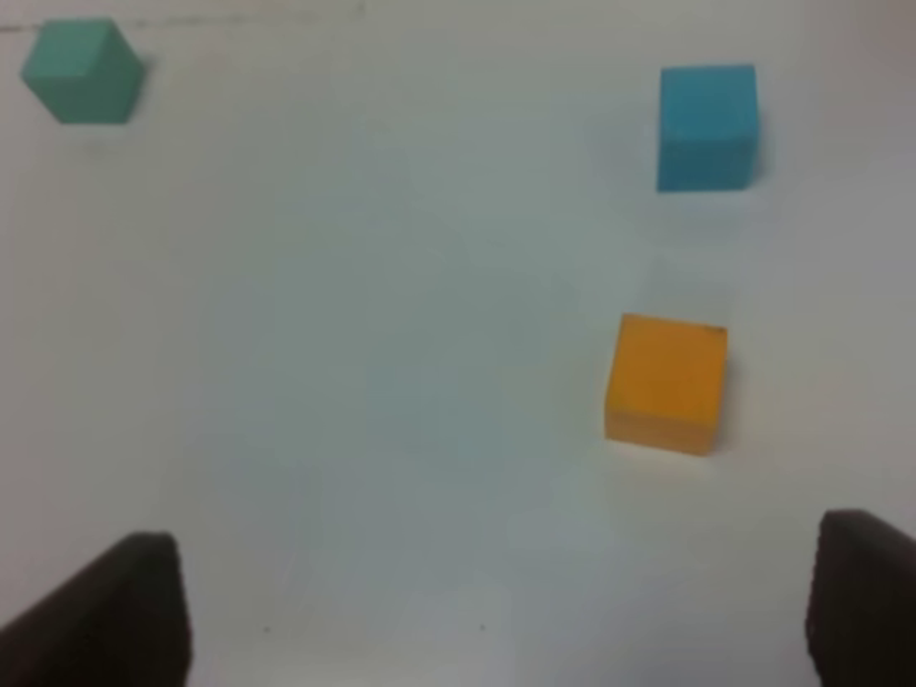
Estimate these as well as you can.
Suppose the loose sky-blue cube located at x=709, y=125 gets flicked horizontally so it leaves the picture as soon as possible. Does it go right or left? Return JSON.
Answer:
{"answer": "right"}
Is the claim 'the loose orange cube located at x=666, y=381 is not on the right side of the photo' correct? Return JSON.
Answer:
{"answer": "no"}
To back away from the loose orange cube located at x=666, y=381, should the gripper move toward the right or left side of the image? Return JSON.
Answer:
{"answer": "left"}
